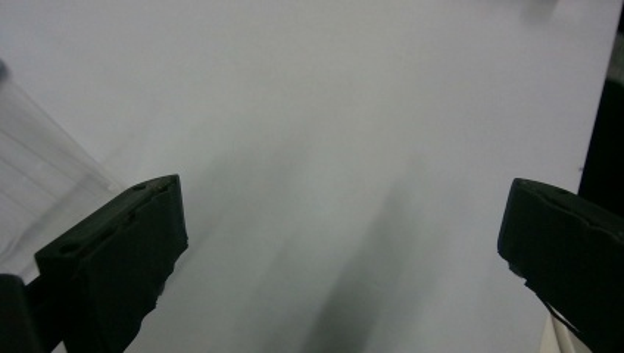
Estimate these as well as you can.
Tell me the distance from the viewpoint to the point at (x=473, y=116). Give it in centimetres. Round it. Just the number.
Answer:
19
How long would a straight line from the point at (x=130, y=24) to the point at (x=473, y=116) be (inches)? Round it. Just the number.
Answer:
8
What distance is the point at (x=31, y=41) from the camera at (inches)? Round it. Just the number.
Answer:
7
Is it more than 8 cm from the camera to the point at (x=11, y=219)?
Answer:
yep
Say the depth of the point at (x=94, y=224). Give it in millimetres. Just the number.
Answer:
64
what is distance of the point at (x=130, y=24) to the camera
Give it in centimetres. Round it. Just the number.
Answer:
19
